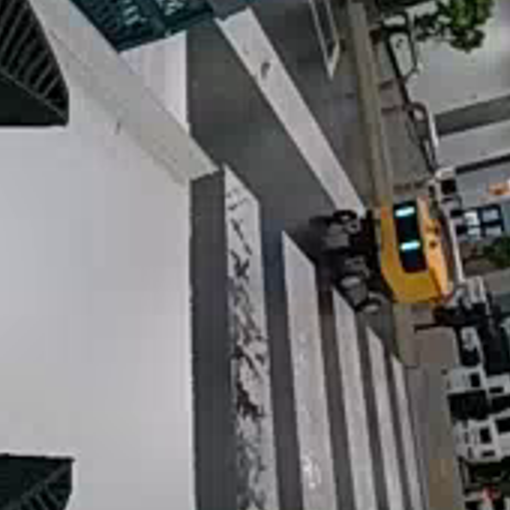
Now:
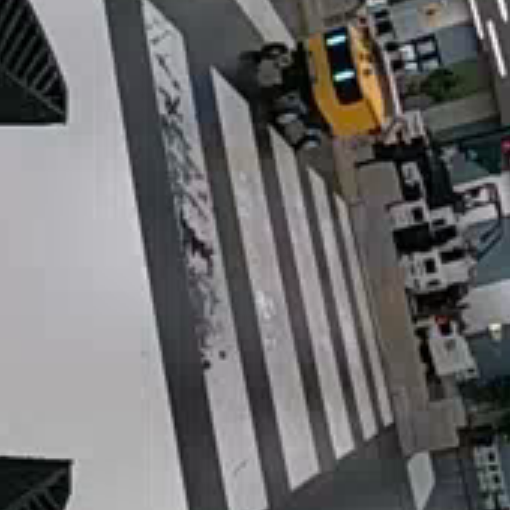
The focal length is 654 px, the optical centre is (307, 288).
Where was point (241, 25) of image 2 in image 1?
[314, 191]
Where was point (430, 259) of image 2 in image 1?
[485, 428]
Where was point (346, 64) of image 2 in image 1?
[413, 235]
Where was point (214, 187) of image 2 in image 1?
[273, 349]
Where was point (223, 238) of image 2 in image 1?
[276, 402]
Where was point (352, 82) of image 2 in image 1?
[418, 253]
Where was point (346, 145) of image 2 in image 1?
[406, 309]
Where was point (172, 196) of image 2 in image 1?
[230, 357]
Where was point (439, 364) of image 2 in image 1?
out of view
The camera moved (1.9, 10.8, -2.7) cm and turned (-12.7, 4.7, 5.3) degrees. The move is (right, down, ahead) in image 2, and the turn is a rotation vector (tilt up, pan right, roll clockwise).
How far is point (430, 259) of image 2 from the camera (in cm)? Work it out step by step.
In image 1: (485, 428)
Lens distortion: small
Corrected for the turn = (485, 428) rotated by (12.7, -4.7, -5.3) degrees = (431, 266)
Parallax in y = 266 − 259 = 7 px, too small to triangulate
Estimated depth ≈ 945.7 cm
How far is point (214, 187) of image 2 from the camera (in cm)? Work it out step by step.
In image 1: (273, 349)
Lens distortion: small
Corrected for the turn = (273, 349) rotated by (12.7, -4.7, -5.3) degrees = (218, 209)
Parallax in y = 209 − 187 = 22 px
Pixels from centre = 209 − 288 = -79 px
Depth = (focal length × move down − pixels from centre × move ahead) / parallax = (654 × 10.8 − (-79) × (-2.7)) / 22 = (7063.2 − 213.3) / 22 = 6849.9 / 22 = 311.4 cm
